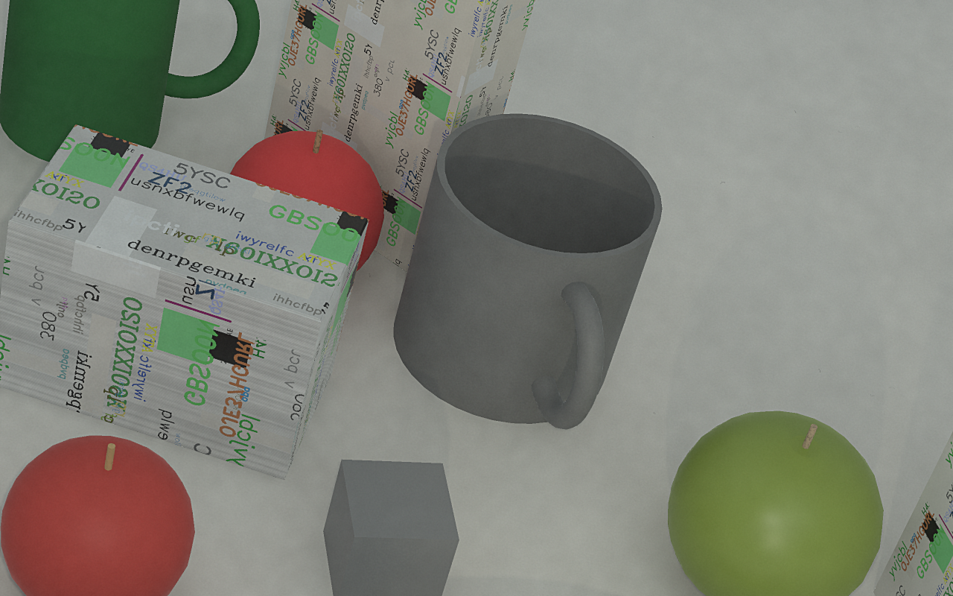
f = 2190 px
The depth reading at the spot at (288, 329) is 78 cm.
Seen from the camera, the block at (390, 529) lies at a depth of 77 cm.
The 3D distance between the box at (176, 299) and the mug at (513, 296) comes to 13 cm.
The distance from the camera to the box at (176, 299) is 78 cm.
